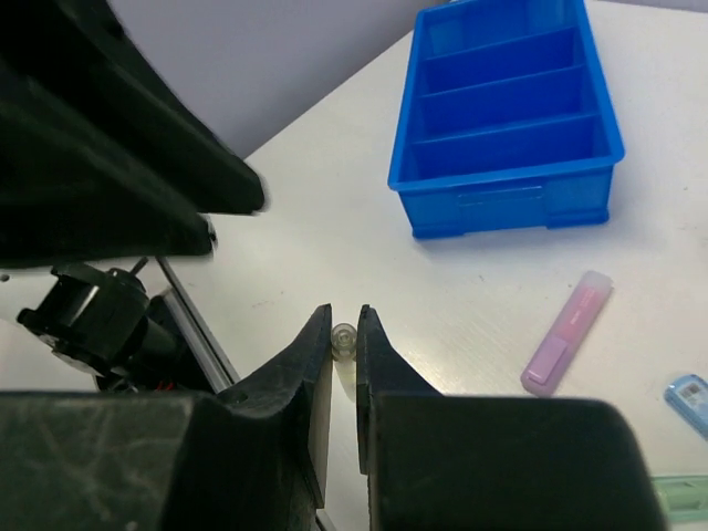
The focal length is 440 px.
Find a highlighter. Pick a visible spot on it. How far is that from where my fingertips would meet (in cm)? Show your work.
Where the fingertips would meet: pixel (346, 318), depth ≈ 14.9 cm
Highlighter: pixel (549, 364), depth ≈ 33.1 cm
Ahead = object depth - fingertip depth = 33.1 - 14.9 = 18.2 cm
Right of the fingertips ≈ 14.8 cm
Down from the fingertips ≈ 5.9 cm
Distance = √(ahead² + right² + down²) = √(18.2² + 14.8² + 5.9²) = 24.2 cm
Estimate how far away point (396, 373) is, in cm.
8.8
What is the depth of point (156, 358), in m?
0.432
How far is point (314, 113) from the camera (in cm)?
68.7
